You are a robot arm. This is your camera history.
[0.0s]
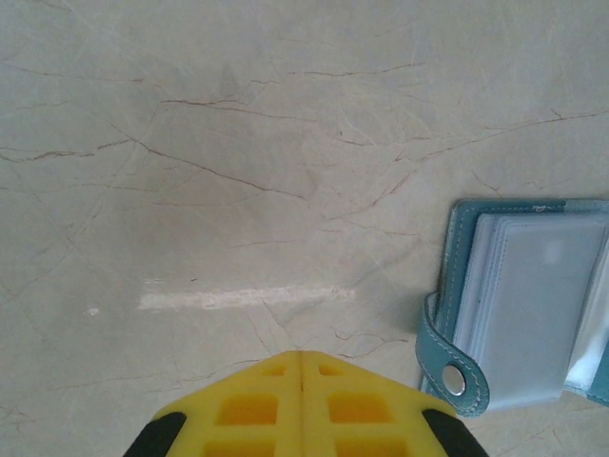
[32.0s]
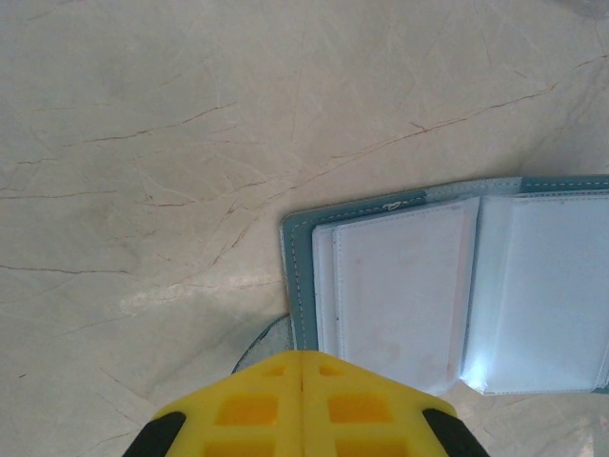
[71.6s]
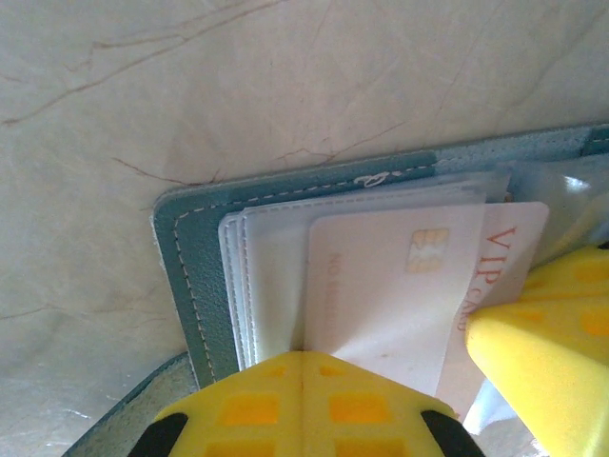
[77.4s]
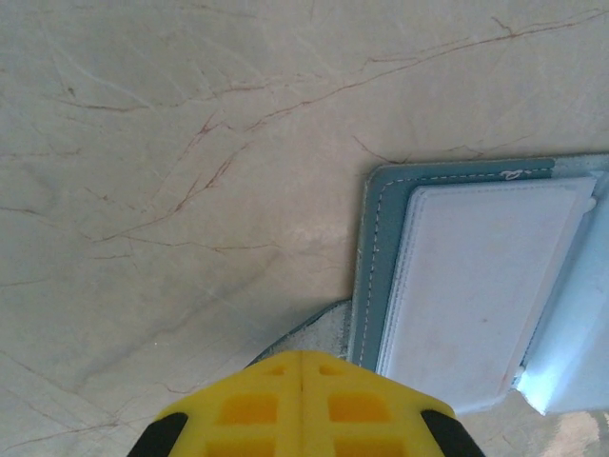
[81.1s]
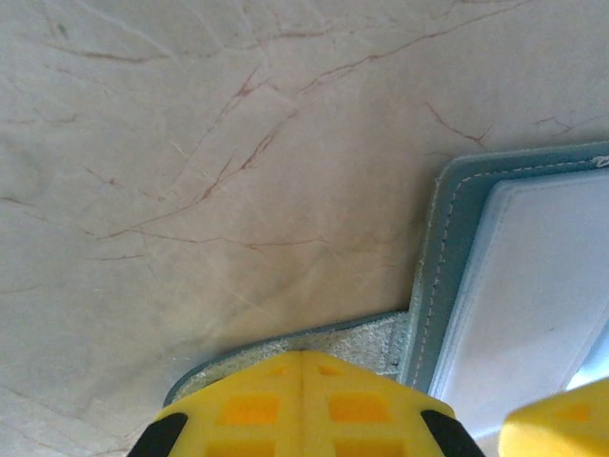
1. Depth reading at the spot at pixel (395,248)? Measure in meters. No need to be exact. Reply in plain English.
Approximately 0.09 m.
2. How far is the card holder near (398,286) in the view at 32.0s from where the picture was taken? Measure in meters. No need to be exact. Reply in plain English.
Approximately 0.14 m.
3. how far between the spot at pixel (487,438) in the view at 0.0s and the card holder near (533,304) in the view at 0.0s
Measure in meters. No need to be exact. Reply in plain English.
Roughly 0.09 m.
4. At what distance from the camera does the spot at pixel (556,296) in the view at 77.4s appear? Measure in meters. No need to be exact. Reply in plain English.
Roughly 0.12 m from the viewpoint.
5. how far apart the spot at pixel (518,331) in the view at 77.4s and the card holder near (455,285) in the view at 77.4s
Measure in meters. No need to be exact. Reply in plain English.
Close to 0.04 m.
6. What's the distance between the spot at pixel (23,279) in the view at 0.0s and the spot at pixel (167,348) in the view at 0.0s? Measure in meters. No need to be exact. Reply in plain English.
~0.05 m
